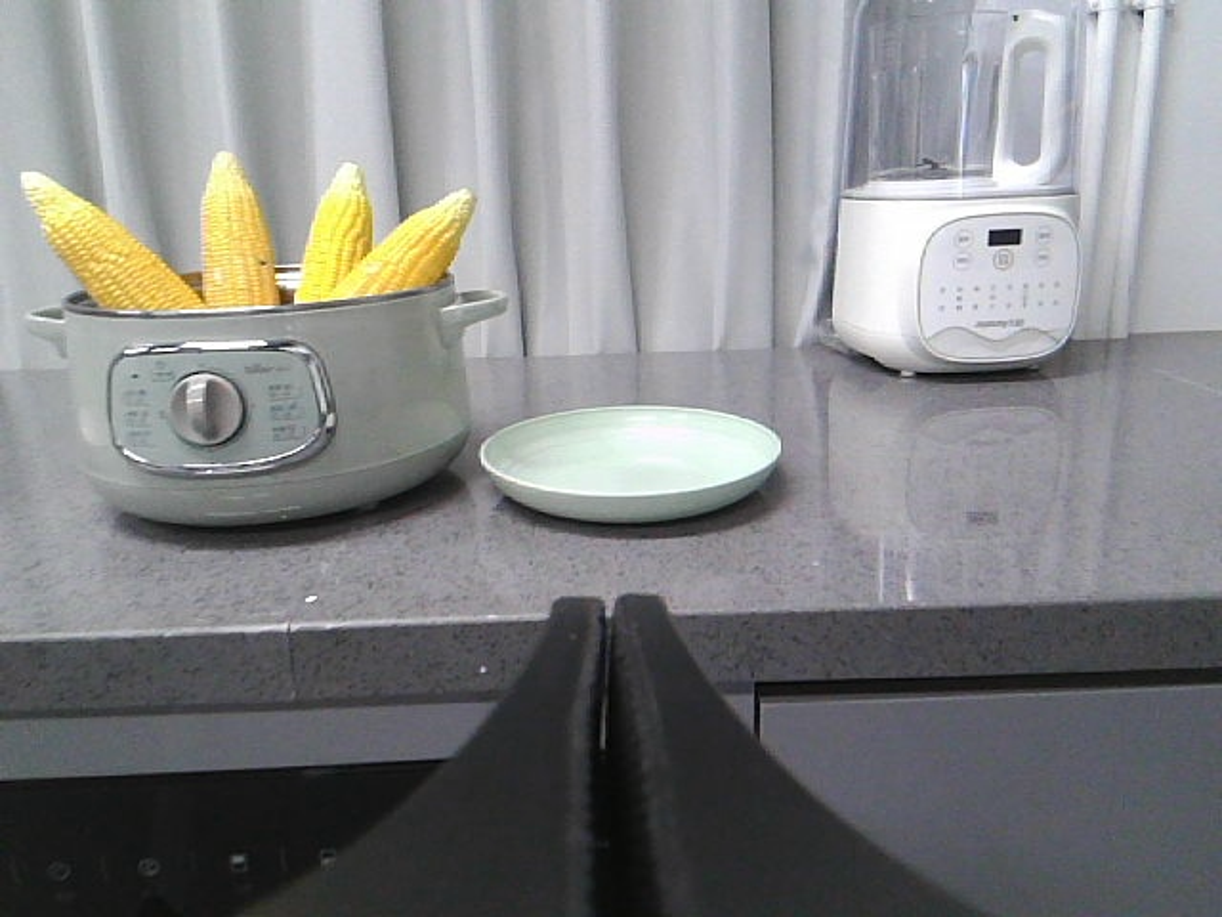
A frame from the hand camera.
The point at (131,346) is 11.6 cm above the counter.
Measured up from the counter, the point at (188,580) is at 0.0 cm.
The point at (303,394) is 8.7 cm above the counter.
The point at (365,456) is 4.5 cm above the counter.
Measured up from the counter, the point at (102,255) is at 15.9 cm.
